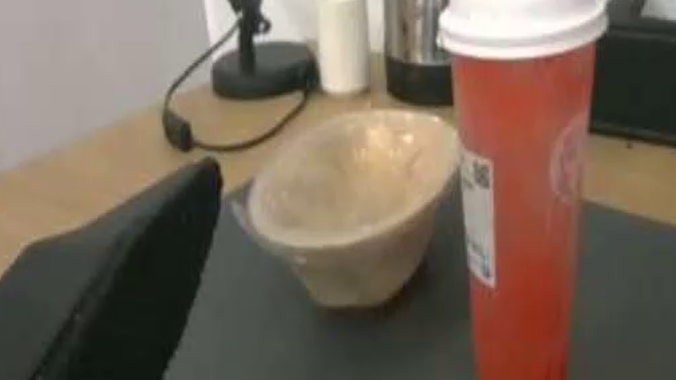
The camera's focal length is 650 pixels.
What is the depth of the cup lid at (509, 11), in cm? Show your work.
Actual size ≈ 8.0 cm
Opposite edges: (441, 21), (597, 0)
Size in pixels = √((597 - 441)² + (21 - 0)²) = 157 px
Depth = focal length · actual size / size in pixels = 650 · 8.0 / 157 = 33.1 cm
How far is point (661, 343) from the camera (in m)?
0.44
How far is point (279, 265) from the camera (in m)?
0.55
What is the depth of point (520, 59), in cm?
31.4
